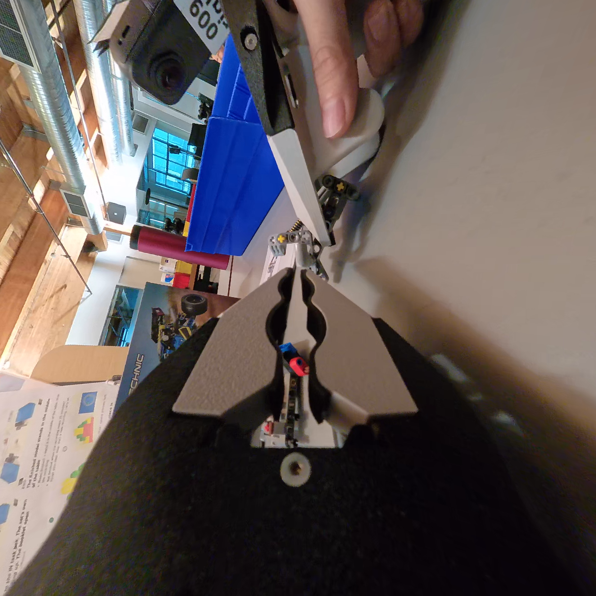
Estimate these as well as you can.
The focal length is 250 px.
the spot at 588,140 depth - 73mm
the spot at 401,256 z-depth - 130mm
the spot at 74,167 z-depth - 4018mm
